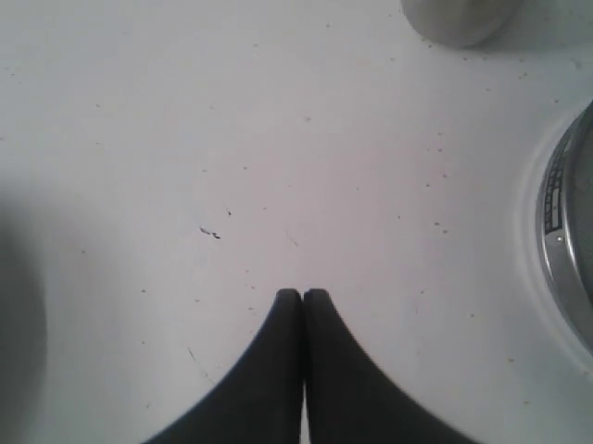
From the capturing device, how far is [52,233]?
28.7 cm

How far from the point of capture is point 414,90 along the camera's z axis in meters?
0.294

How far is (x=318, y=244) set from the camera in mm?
274

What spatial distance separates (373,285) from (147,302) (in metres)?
0.134

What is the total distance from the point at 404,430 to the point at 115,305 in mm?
246

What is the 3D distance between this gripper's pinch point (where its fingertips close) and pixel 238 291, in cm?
15.6

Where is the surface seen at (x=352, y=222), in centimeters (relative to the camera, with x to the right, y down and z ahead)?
(3.5, 1.3, 27.6)

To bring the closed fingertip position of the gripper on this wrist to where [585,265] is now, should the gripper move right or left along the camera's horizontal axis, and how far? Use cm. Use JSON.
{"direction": "right", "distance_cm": 13.4}

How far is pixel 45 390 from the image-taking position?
263 millimetres

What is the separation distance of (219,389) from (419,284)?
209 mm

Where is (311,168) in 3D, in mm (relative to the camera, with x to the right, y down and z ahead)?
(11, -21, 286)

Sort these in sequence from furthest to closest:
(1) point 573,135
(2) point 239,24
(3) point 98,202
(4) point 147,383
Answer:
(2) point 239,24 > (3) point 98,202 > (4) point 147,383 > (1) point 573,135

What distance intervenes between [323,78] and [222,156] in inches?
3.32

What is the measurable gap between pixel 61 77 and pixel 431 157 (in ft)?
0.830

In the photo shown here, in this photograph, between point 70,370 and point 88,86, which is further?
point 88,86

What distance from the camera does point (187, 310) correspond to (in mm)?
269

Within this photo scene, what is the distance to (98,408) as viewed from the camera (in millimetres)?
259

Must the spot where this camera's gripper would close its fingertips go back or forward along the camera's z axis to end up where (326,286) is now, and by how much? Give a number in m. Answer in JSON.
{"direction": "forward", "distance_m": 0.148}

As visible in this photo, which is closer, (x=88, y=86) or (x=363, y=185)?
(x=363, y=185)

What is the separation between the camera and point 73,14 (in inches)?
12.88

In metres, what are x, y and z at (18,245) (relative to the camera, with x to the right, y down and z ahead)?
(-0.172, 0.027, 0.287)

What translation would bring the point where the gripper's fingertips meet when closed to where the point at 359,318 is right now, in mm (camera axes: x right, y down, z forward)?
(36, 35, 142)

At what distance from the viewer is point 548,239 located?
245 mm

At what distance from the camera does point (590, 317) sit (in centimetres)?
21.6

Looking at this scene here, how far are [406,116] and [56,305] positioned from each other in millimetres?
243

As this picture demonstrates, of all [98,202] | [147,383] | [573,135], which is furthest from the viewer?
[98,202]
